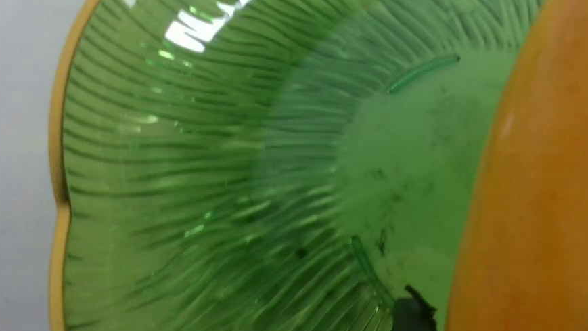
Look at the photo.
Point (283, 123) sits 194 mm from the camera.
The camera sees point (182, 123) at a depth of 176 mm.
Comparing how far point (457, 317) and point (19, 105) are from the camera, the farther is point (19, 105).
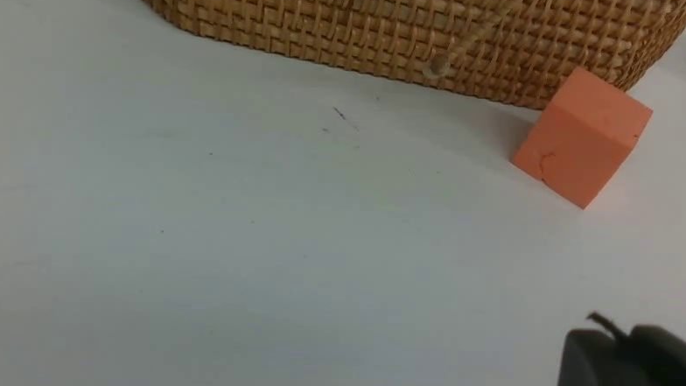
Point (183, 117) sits 283 mm from the camera.
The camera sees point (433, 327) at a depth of 257 mm.
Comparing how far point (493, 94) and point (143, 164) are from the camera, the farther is point (493, 94).
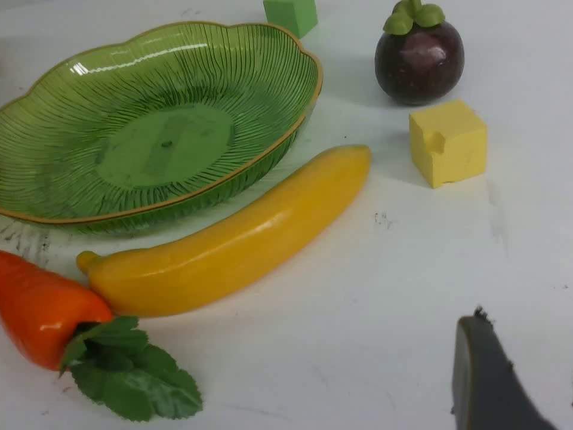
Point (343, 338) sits 259 mm from the camera.
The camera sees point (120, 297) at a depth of 278 mm.
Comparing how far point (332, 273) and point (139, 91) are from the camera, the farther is point (139, 91).
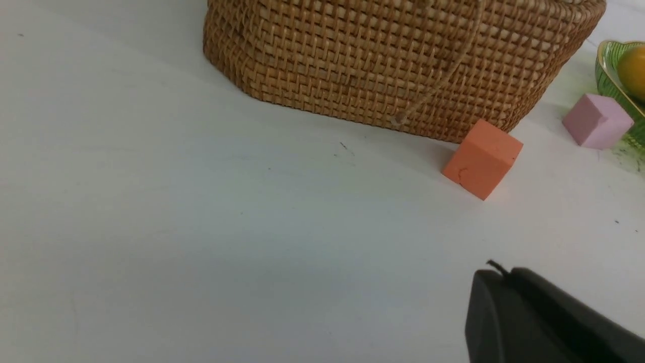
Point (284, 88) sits 306 mm from the camera.
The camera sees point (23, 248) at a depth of 193 mm.
